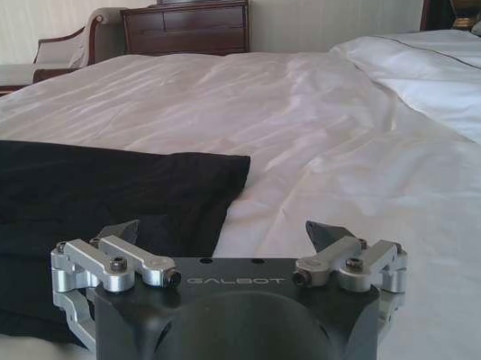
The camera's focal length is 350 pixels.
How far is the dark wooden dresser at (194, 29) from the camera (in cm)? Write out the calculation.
True span ≈ 115.4 cm
Edge pixels: (124, 35), (249, 25)
Span in pixels = √((249 - 124)² + (35 - 25)²) = 125 px
Distance from the camera = focal length × true span / span in pixels = 350 × 115.4 / 125 = 323.1 cm
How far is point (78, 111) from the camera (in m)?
0.86
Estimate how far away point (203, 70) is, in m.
1.27
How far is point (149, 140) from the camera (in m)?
0.65
